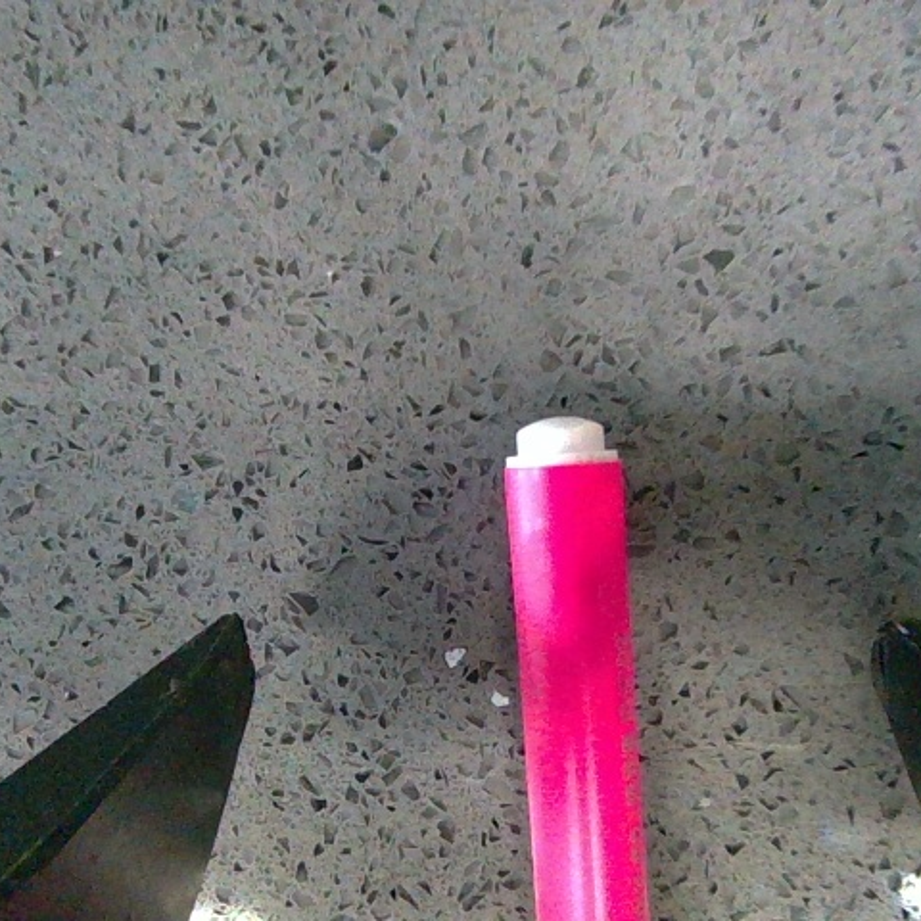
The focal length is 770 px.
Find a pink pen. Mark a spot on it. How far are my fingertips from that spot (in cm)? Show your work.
Where the fingertips would meet: at (548, 641), depth ~ 10.0 cm
Pink pen: at (561, 478), depth ~ 9.3 cm
Forward = object depth - fingertip depth = 9.3 - 10.0 = -0.7 cm
Right of the fingertips ~ 0.1 cm
Down from the fingertips ~ -2.1 cm
Straight-line distance = sqrt(forward**2 + right**2 + down**2) = sqrt((-0.7)**2 + 0.1**2 + (-2.1)**2) = 2.2 cm
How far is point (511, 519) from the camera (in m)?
0.097
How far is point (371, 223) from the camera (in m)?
0.108
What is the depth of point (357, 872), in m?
0.111
